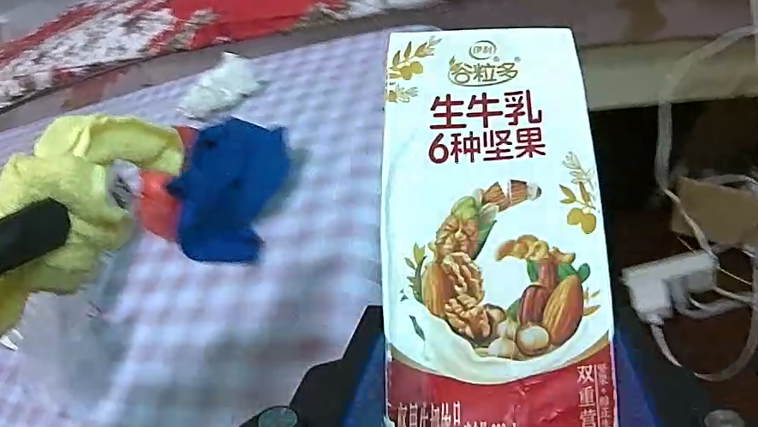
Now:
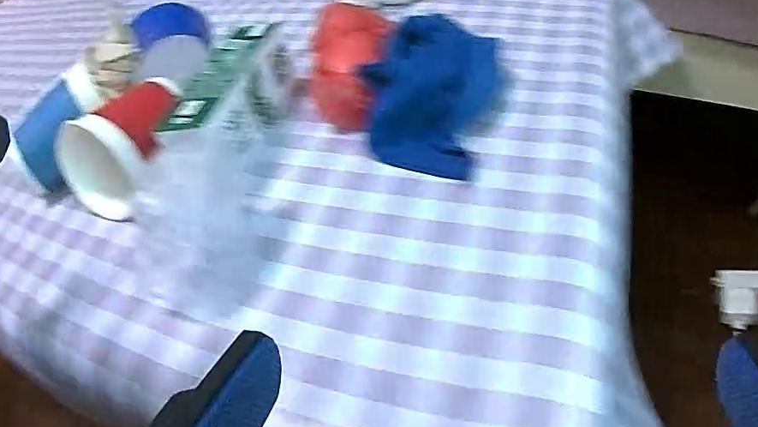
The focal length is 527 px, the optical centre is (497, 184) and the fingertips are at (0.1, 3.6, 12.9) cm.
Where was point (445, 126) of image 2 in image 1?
[239, 218]
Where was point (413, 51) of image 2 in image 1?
[206, 159]
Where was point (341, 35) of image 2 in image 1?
[155, 158]
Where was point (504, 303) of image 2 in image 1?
[280, 363]
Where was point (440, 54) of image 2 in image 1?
[227, 156]
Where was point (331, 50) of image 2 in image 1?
[150, 173]
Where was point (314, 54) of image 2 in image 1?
[140, 179]
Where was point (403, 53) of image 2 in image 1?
[198, 163]
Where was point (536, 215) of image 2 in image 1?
[309, 281]
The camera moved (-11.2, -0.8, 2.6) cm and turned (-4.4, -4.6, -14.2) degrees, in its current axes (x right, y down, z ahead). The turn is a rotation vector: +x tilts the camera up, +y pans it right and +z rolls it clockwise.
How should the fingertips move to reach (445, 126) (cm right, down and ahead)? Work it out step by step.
In image 1: (239, 218)
Lens distortion: too large to triangulate
Depth ≈ 30.4 cm
Right of the camera = (x - centre x) * depth / focal length = (445 - 497) * 30.4 / 527 = -3.0 cm
Down from the camera = (y - centre y) * depth / focal length = (126 - 184) * 30.4 / 527 = -3.3 cm
From the fingertips = (right, down, depth) - fingertips = (-3.0, -3.3, 30.4) - (0.1, 3.6, 12.9) = (-3.1, -6.9, 17.5) cm
Between the fingers? no
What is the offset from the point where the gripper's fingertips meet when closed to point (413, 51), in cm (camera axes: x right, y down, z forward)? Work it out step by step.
In image 1: (206, 159)
Lens distortion: too large to triangulate
Depth ≈ 31.6 cm
Right of the camera ≈ -5.2 cm
Down from the camera ≈ -8.2 cm
From the fingertips = (right, down, depth) - fingertips = (-5.2, -8.2, 31.6) - (0.1, 3.6, 12.9) = (-5.3, -11.8, 18.7) cm
Between the fingers? no
